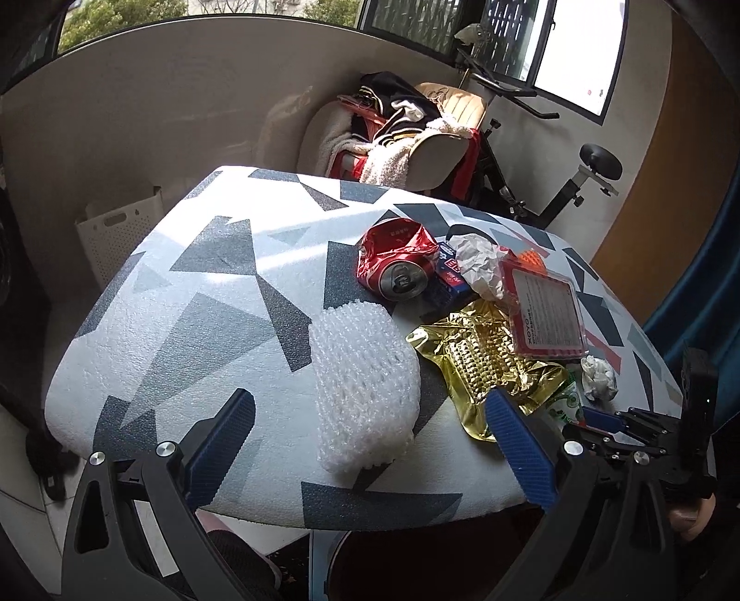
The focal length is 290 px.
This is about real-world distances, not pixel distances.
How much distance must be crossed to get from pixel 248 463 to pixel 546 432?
7.11 inches

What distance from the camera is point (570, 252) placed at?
59.8cm

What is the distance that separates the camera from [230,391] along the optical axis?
0.198 m

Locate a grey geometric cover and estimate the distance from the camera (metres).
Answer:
(194, 296), 0.256 metres

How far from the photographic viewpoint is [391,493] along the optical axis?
0.170 m

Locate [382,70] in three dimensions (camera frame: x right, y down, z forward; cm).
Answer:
(6.7, -112.3, 100.2)

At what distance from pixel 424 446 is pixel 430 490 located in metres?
0.036

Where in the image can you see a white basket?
(120, 231)

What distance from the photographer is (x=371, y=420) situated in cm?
16.1

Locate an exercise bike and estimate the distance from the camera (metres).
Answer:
(568,185), 0.873 metres

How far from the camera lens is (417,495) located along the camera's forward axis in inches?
6.75

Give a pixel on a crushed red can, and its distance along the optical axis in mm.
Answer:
(398, 264), 275 mm

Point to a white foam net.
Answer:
(365, 384)

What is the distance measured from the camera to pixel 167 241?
12.04 inches

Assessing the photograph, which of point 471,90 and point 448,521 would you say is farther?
point 471,90

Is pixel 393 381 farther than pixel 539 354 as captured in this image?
No

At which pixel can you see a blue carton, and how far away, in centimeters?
[448,277], 30.0 centimeters

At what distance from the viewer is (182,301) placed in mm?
247

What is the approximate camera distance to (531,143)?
112.5cm

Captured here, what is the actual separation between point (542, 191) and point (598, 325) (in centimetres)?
112.9

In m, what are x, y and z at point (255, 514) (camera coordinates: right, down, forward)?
(-0.076, 0.140, 0.144)

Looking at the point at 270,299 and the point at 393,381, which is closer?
the point at 393,381

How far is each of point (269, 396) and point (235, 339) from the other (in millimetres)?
65
